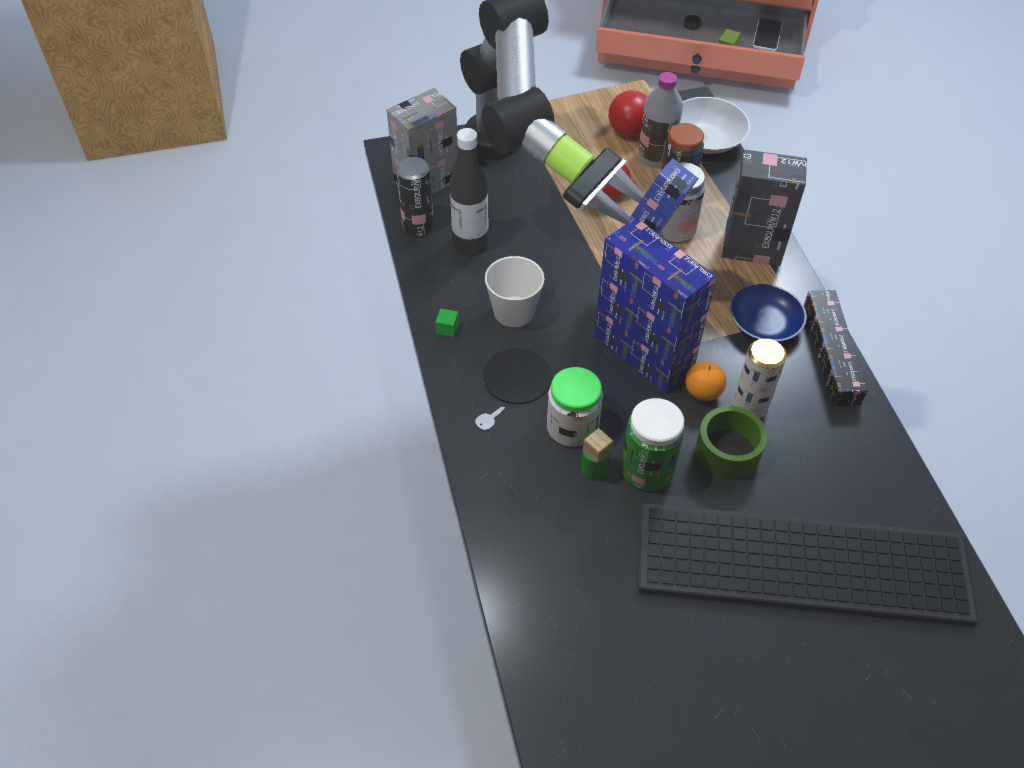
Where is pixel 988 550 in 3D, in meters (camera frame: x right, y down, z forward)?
(0.983, 0.344, 2.153)

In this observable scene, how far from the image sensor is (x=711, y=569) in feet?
4.511

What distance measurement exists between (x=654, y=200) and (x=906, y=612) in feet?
2.135

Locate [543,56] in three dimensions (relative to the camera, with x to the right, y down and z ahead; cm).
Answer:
(9.5, -98.4, 313.6)

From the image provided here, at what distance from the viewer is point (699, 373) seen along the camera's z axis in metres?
1.525

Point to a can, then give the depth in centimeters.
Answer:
(415, 196), 168.3 centimeters

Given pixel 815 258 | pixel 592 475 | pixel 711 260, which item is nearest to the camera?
pixel 592 475

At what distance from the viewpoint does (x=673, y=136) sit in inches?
66.74

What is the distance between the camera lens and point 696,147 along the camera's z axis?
1.691m

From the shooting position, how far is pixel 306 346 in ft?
8.074

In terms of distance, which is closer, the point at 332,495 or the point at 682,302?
the point at 682,302

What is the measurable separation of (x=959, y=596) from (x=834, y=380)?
354 millimetres

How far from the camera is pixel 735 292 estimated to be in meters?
1.690

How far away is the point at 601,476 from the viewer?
1471 mm

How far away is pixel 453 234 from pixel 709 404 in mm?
505

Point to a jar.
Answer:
(574, 406)

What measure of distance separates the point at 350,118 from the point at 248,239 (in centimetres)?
52.6

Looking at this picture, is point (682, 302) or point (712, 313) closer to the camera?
point (682, 302)

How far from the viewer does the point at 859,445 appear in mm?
1515
